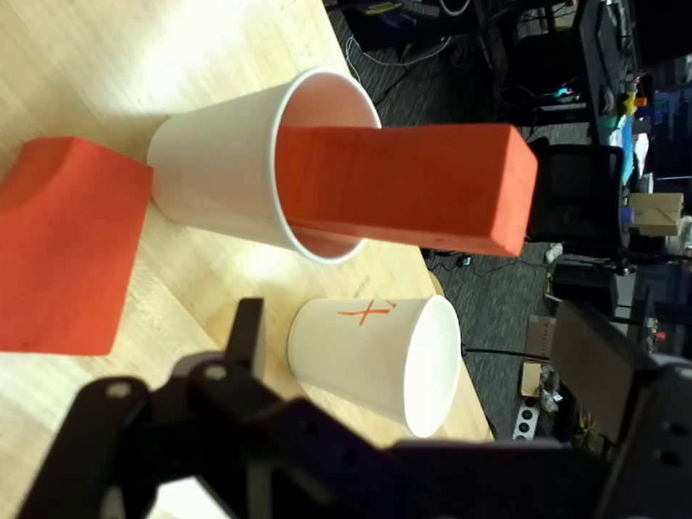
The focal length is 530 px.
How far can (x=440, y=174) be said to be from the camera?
17.7 centimetres

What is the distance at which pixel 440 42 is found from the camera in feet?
9.07

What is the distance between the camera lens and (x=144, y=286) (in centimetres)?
24.9

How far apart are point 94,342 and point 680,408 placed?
0.585 feet

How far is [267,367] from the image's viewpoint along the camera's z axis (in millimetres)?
328

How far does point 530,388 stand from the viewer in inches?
183.31

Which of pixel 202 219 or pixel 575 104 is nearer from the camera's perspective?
pixel 202 219

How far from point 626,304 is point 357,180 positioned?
536.2cm

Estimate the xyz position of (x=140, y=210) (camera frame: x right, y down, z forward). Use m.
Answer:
(-0.080, -0.019, 0.202)

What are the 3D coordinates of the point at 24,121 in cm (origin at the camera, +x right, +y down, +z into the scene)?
(-12.5, -5.4, 19.8)

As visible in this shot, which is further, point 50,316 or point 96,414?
point 50,316

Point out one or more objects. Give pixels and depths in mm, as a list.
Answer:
- red arch (18, 267): 165 mm
- marked cup (354, 363): 308 mm
- white cup (213, 161): 210 mm
- red block (415, 183): 180 mm

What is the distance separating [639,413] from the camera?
99 mm

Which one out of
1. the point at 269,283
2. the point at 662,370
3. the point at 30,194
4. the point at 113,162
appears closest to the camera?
the point at 662,370

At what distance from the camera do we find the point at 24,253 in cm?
16.7

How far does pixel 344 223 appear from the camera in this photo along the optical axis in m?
0.19

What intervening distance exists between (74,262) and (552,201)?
2.84m

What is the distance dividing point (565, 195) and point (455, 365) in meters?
2.62
